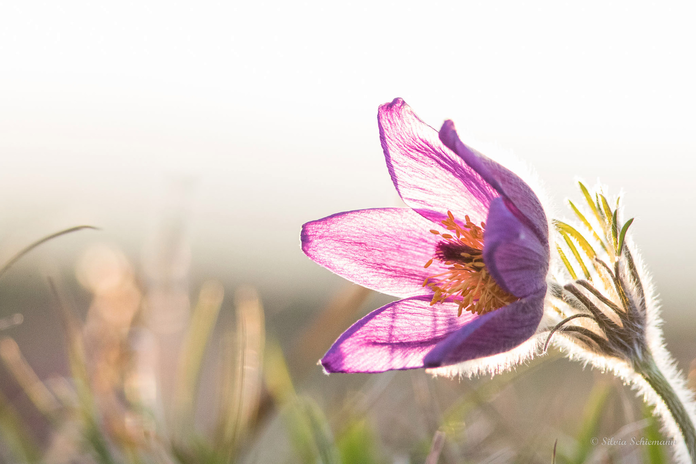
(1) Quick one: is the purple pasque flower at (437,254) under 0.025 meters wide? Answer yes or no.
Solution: no
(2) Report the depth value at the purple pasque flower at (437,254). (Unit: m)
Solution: Estimated at 0.154 meters.
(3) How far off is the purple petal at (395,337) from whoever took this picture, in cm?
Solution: I'd say 14.5 centimeters.
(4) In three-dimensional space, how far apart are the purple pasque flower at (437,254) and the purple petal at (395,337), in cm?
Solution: They're about 1.8 centimeters apart.
